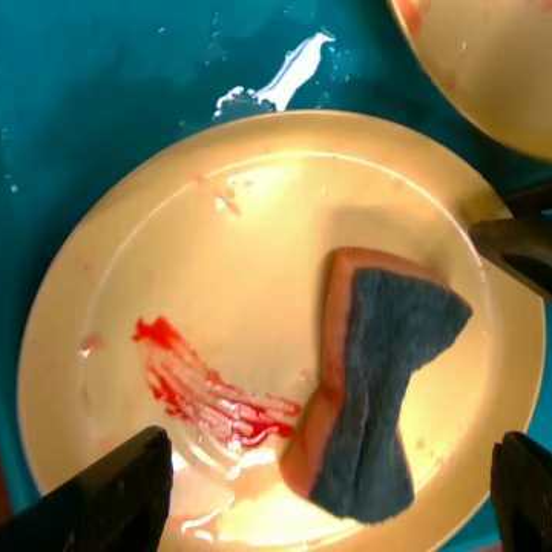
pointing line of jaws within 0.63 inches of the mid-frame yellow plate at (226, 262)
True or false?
false
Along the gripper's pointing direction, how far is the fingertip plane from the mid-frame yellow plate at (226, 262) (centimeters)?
8.8 centimeters
